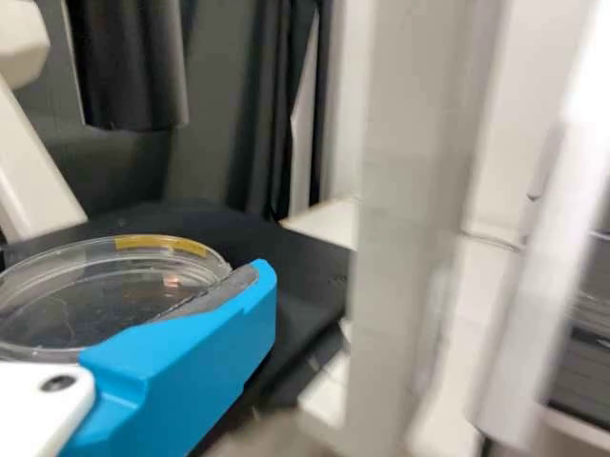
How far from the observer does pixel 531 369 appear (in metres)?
0.17

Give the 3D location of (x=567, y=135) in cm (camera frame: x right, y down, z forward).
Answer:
(9.3, -3.3, 15.3)

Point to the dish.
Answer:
(105, 296)

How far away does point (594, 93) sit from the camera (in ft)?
0.48

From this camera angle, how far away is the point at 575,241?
0.16 meters

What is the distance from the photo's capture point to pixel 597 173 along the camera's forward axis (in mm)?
149

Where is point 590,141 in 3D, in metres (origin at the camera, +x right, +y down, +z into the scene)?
(0.098, -0.030, 0.148)

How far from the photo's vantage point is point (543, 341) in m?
0.17

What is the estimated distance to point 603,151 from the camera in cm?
14.6

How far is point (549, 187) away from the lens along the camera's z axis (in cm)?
15.9

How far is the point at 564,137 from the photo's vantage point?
15.5 cm
